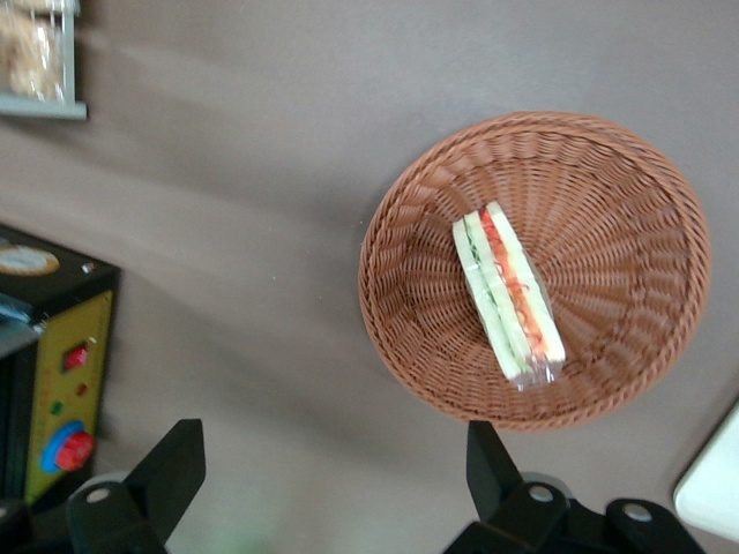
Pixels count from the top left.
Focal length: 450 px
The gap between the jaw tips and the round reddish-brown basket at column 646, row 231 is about 14.2 inches.
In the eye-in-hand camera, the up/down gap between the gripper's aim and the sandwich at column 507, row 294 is 0.4 inches up.
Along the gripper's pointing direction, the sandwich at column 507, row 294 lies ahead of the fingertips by 7.8 inches.
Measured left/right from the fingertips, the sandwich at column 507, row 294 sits 4.8 inches right.
